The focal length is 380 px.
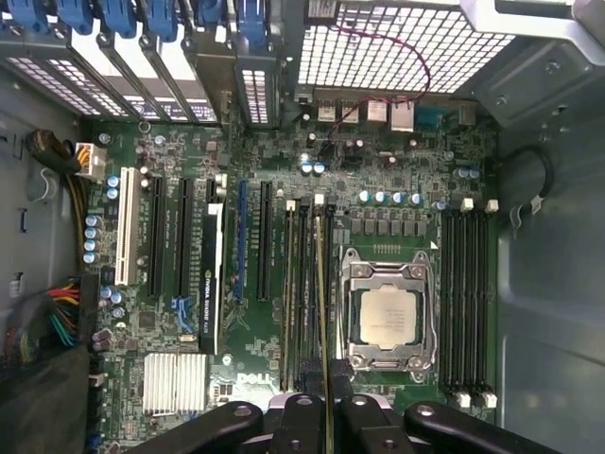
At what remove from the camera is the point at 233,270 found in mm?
248

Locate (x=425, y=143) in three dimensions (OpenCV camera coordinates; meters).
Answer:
(0.100, -0.071, 0.302)

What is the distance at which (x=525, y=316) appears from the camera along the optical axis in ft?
0.88

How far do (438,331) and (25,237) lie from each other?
0.966ft

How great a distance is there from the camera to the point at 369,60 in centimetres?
22.2

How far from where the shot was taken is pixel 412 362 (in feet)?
0.94

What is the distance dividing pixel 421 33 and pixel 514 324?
0.712 ft

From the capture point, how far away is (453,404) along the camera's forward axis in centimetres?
28.4

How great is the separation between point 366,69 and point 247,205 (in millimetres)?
129

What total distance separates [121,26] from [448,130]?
238 millimetres

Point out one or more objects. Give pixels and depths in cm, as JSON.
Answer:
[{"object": "CPU socket", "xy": [388, 317], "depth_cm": 28.5}]

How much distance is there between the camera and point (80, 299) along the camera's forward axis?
0.26 meters

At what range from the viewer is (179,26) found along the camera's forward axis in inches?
7.06

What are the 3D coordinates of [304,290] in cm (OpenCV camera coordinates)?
(0.2, 4.5, 28.8)

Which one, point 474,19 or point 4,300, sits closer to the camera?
point 474,19

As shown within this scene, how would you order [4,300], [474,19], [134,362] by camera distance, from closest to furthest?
[474,19] < [4,300] < [134,362]

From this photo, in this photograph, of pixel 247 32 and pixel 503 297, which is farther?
pixel 503 297

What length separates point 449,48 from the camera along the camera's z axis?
0.675ft
